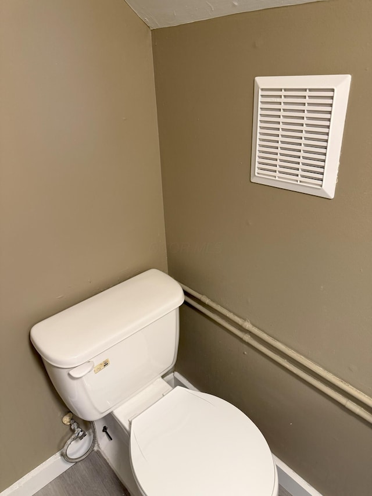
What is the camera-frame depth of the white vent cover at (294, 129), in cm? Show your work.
Edges: (301, 75), (301, 193)
Actual size parallel to the image plane ≈ 27.7 cm
Size in pixels = 193 − 75 = 118 px
Focal length ≈ 370 px
Depth = focal length × actual size / size in pixels = 370 × 27.7 / 118 = 86.9 cm
